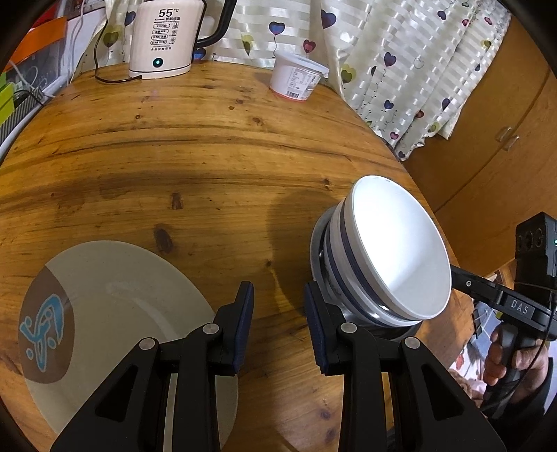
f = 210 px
Question: Let me know whether pixel [361, 140] is farther from the camera than 20 cm. (yes/no)
Answer: Yes

Question: For this image, determine the depth of pixel [199, 184]. No need to be exact.
Answer: 19 cm

Question: Distance of pixel [361, 140] relative to pixel [254, 99]? No need to be exact.
Answer: 22 cm

Question: Give the depth of pixel [355, 76] relative to the camera. No need to be exact.
Answer: 55 cm

Question: Give the depth of pixel [296, 188] relative to the camera. No need to be exact.
Answer: 23 cm

